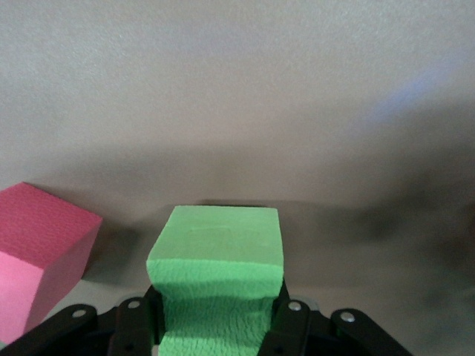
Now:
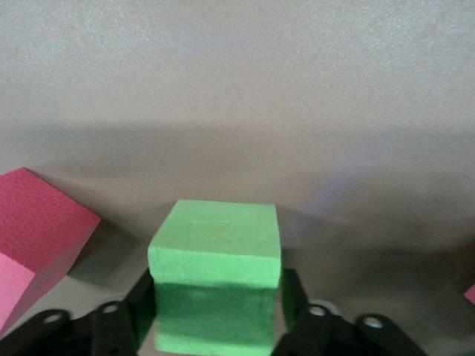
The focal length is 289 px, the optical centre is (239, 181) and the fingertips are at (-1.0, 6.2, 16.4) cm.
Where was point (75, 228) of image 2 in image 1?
[78, 228]
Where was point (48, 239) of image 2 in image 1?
[53, 240]
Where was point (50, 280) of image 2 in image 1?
[63, 280]
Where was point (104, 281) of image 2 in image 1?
[117, 279]
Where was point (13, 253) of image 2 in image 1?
[20, 254]
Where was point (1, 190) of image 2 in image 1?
[3, 203]
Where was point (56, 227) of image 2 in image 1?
[60, 229]
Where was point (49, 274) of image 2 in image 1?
[61, 272]
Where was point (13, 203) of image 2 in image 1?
[16, 213]
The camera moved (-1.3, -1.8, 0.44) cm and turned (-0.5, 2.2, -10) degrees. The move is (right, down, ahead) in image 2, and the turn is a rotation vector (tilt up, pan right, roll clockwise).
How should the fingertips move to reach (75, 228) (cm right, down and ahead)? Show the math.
Same point in image 1: (78, 228)
Lens distortion: small
Without the rotation = (78, 228) rotated by (0.5, -2.2, 10) degrees = (58, 196)
Disparity in y = 196 - 228 = -32 px
Pixels from centre = 196 - 181 = 15 px
Depth = (focal length × move down - pixels from centre × move ahead) / disparity = (289 × (-1.8) - 15 × 0.44) / (-32) = (-520.2 - 6.6) / (-32) = -526.8 / (-32) = 16.5 cm
Right of the camera = (x - centre x) × depth / focal length = (75 - 239) × 16.5 / 289 = -9.4 cm
Down from the camera = (y - centre y) × depth / focal length = (228 - 181) × 16.5 / 289 = 2.7 cm
Offset = (right, down, depth) - fingertips = (-9.4, 2.7, 16.5) - (-1.0, 6.2, 16.4) = (-8.4, -3.5, 0.1) cm
Between the fingers? no
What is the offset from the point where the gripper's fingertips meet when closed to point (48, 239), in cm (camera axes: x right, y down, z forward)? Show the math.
Same point in image 1: (53, 240)
Lens distortion: small
Without the rotation = (53, 240) rotated by (0.5, -2.2, 10) degrees = (30, 204)
Disparity in y = 204 - 239 = -35 px
Pixels from centre = 204 - 181 = 23 px
Depth = (focal length × move down - pixels from centre × move ahead) / disparity = (289 × (-1.8) - 23 × 0.44) / (-35) = (-520.2 - 10.12) / (-35) = -530.32 / (-35) = 15.2 cm
Right of the camera = (x - centre x) × depth / focal length = (48 - 239) × 15.2 / 289 = -10.0 cm
Down from the camera = (y - centre y) × depth / focal length = (239 - 181) × 15.2 / 289 = 3.1 cm
Offset = (right, down, depth) - fingertips = (-10.0, 3.1, 15.2) - (-1.0, 6.2, 16.4) = (-9.0, -3.1, -1.2) cm
Between the fingers? no
